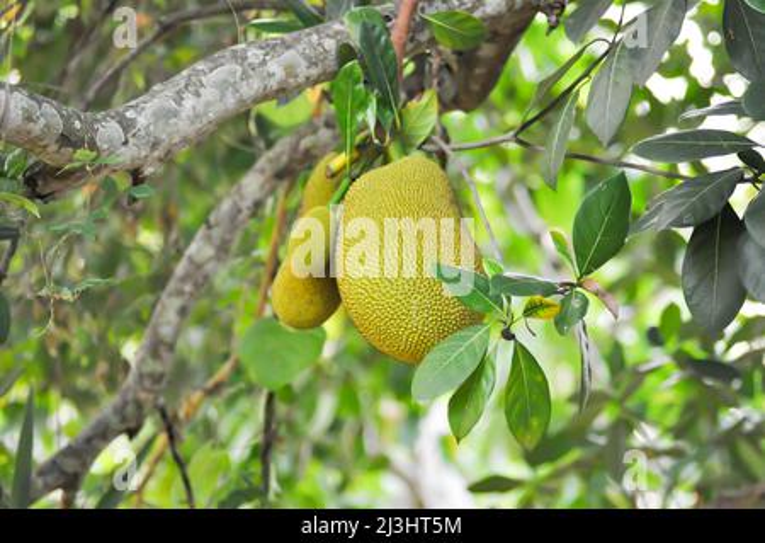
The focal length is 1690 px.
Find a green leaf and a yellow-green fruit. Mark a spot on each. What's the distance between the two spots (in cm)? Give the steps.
Green leaf: pixel (714, 271), depth ≈ 242.7 cm
Yellow-green fruit: pixel (402, 293), depth ≈ 240.8 cm
Offset in the image plane ≈ 45.0 cm
Depth offset = 242.7 - 240.8 = 1.9 cm
Distance = sqrt(offset in the image plane^2 + depth offset^2) = sqrt(45.0^2 + 1.9^2) = 45.0 cm
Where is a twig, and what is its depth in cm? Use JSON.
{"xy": [475, 194], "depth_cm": 252.9}
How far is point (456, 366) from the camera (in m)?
2.314
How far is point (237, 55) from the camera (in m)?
2.424
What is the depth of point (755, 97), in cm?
235.2
